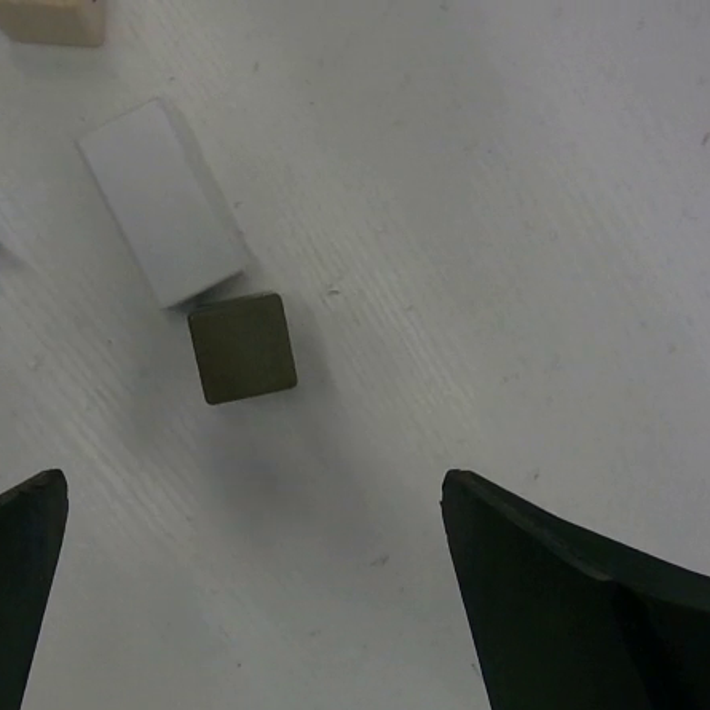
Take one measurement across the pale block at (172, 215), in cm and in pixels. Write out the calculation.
True size: about 6.0 cm
Endpoints: (122, 117), (209, 287)
Apparent size = sqrt((209 - 122)^2 + (287 - 117)^2) = 191 px
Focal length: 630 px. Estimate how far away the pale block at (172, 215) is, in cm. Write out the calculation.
Depth = focal length * true size / apparent size = 630 * 6.0 / 191 = 19.8 cm
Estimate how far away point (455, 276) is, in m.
0.22
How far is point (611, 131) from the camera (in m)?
0.21
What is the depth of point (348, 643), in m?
0.24
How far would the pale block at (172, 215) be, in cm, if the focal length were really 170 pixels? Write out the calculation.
Depth = focal length * true size / apparent size = 170 * 6.0 / 191 = 5.3 cm
